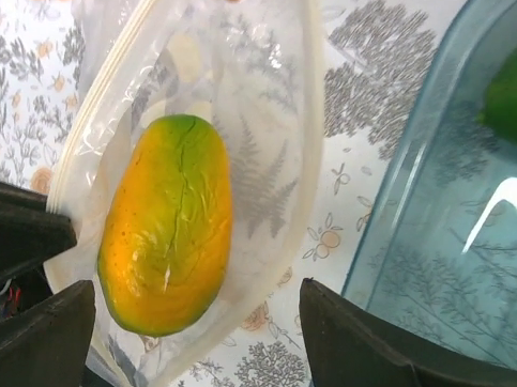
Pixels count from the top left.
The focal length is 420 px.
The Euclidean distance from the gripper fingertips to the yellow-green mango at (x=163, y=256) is 1.1 in.
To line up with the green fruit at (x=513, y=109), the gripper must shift right.
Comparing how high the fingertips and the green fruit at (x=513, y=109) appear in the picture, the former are lower.
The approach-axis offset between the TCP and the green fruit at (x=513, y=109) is 3.4 in.
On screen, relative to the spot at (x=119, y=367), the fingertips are higher.
